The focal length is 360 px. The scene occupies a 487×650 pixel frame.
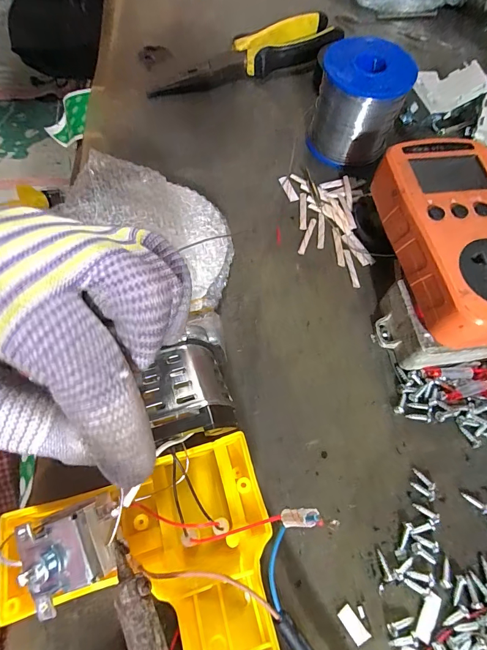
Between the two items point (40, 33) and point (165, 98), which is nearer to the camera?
point (165, 98)

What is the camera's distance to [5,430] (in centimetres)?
10.6

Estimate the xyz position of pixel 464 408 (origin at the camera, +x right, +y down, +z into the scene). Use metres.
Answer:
(0.134, 0.051, 0.217)

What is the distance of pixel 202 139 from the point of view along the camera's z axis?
0.999 ft

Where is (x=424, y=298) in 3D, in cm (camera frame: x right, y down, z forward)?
(10.1, -1.5, 20.0)

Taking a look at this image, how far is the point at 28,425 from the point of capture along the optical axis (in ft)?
0.348

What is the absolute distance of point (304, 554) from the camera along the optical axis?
0.189 metres

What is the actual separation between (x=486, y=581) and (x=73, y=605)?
20.9 cm

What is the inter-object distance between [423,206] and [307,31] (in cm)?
27.5

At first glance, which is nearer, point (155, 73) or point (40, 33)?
point (155, 73)

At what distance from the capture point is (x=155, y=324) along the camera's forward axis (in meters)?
0.113

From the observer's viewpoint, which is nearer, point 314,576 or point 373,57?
point 314,576

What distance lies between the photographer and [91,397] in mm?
97

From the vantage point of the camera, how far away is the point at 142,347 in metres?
0.114

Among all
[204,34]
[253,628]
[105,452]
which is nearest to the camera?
[105,452]

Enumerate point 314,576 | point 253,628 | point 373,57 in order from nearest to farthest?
point 253,628 → point 314,576 → point 373,57

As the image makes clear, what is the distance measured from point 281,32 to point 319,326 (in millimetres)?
303

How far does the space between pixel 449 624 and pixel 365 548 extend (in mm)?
50

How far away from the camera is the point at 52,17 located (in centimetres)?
81.5

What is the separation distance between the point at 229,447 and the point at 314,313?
0.344ft

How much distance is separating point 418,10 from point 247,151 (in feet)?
0.949

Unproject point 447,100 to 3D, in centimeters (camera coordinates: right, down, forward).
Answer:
(17.3, -19.0, 30.3)

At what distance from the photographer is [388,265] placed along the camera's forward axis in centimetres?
25.8
